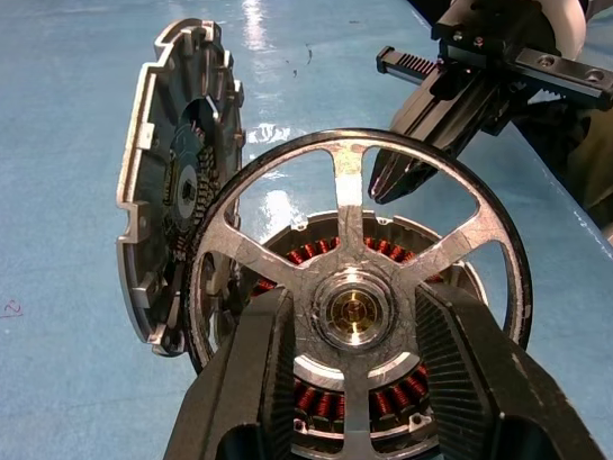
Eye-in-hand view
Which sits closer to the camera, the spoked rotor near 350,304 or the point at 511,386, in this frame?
The nearer one is the point at 511,386.
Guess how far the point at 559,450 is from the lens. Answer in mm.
That's 55 mm.
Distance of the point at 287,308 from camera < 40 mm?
no
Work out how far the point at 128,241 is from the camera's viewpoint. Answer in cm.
Estimated at 8.9 cm.
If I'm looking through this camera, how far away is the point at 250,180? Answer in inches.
Roughly 4.2 in.
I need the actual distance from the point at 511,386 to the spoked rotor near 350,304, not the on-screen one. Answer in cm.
Just about 4.1 cm.
